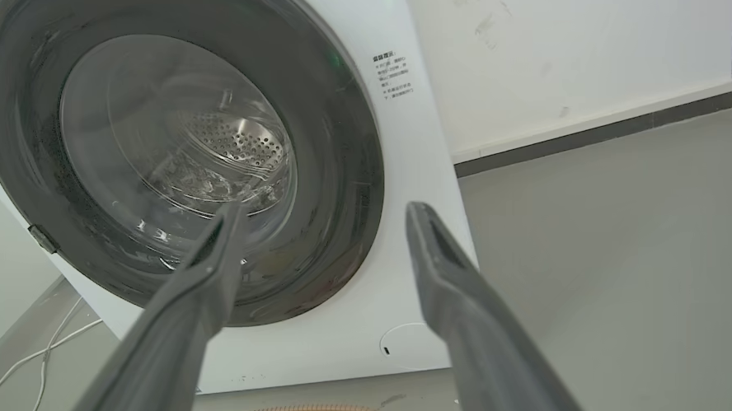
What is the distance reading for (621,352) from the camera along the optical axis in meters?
0.634

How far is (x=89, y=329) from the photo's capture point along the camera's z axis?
3.608ft

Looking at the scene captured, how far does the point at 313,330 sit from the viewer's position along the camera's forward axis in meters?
0.623

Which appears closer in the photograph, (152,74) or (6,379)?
(152,74)

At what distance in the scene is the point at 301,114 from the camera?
391mm

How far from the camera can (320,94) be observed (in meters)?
0.369

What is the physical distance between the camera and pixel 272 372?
2.268 feet

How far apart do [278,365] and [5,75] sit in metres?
0.556

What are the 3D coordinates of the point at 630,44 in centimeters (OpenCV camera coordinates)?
(57.6, -35.4, 94.0)

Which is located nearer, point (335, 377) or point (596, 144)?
point (335, 377)

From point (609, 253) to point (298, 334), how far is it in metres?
0.573

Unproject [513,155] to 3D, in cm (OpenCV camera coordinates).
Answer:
(37.2, -13.0, 109.1)

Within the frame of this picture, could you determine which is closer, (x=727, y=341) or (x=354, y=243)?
(x=354, y=243)

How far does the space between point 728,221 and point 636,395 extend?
0.390 meters

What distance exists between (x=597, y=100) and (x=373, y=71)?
81.3 cm

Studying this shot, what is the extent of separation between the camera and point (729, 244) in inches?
28.44

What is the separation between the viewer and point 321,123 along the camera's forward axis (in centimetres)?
38.8

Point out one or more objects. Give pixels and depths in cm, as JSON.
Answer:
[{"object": "door", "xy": [25, 113], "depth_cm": 42.2}]
